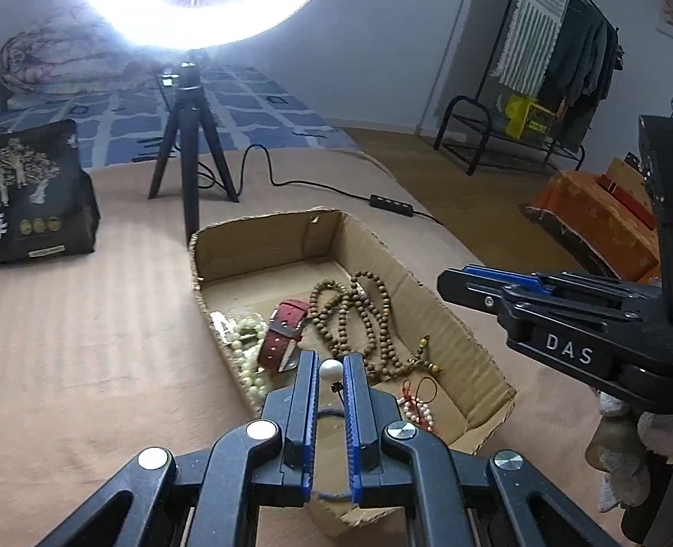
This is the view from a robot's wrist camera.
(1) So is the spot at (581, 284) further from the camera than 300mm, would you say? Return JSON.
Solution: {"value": false}
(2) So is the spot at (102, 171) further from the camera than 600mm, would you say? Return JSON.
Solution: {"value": false}
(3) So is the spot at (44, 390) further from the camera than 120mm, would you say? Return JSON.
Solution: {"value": true}
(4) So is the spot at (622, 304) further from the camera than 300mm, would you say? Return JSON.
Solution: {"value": false}
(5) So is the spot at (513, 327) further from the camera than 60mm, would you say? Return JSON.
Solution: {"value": true}
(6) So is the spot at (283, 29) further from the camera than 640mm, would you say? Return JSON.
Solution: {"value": true}
